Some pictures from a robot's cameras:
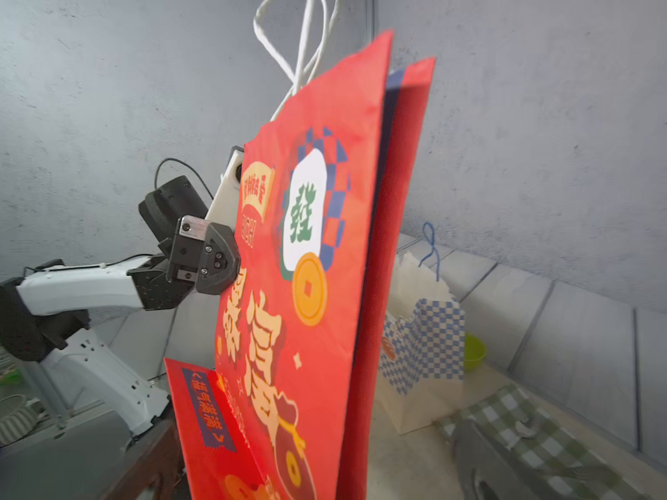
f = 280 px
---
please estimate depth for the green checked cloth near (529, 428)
About 53.6 centimetres
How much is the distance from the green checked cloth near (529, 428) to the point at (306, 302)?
About 65.0 centimetres
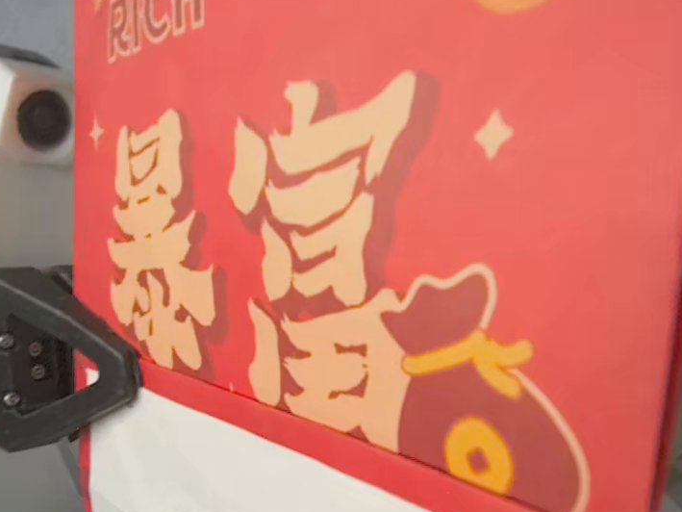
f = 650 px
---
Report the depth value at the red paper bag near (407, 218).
About 11.7 centimetres
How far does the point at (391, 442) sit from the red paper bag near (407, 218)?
About 4.0 centimetres
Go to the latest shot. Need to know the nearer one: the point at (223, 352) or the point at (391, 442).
The point at (391, 442)
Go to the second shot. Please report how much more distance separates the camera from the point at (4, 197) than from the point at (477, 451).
About 13.4 centimetres
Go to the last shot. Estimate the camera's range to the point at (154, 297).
About 19.5 centimetres
